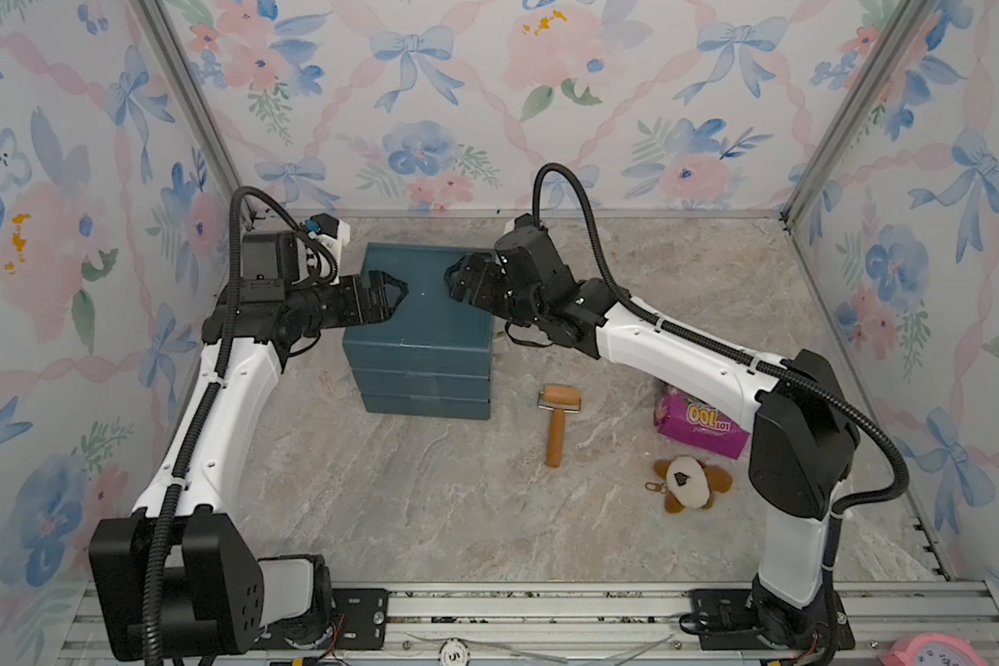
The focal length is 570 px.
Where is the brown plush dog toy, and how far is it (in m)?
(689, 484), 0.842 m
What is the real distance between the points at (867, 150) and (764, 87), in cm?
22.9
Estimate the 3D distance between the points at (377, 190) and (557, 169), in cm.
64.2
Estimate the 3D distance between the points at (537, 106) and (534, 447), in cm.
61.7
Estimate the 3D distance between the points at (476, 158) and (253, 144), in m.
0.44
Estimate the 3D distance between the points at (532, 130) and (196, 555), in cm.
91.0
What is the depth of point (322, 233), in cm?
72.5
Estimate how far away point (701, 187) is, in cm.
122.7
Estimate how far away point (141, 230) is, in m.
0.91
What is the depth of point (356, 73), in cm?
102.3
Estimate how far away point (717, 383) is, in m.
0.53
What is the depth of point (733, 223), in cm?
122.9
